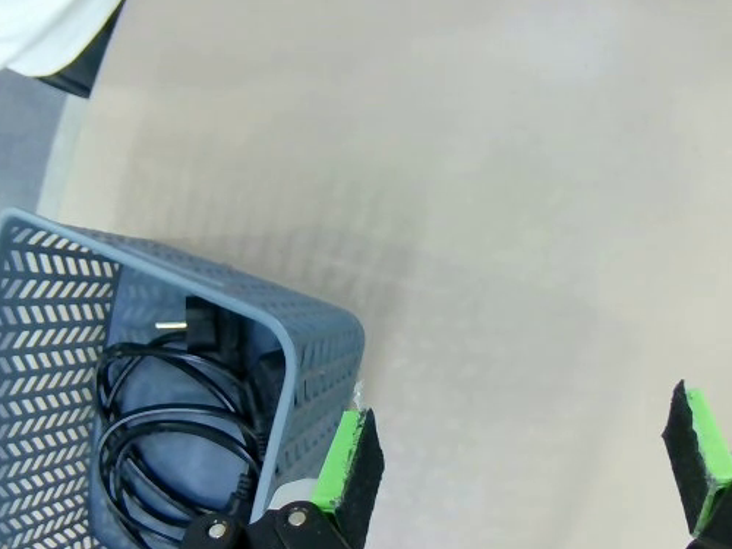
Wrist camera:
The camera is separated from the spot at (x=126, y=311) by 378 mm.
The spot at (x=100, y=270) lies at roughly 358 mm from the camera.
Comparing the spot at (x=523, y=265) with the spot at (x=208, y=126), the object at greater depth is the spot at (x=208, y=126).
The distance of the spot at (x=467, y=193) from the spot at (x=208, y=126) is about 193 mm.
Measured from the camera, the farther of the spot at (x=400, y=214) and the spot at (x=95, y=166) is the spot at (x=95, y=166).
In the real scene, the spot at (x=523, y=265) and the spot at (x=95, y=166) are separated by 342 mm, point to point.
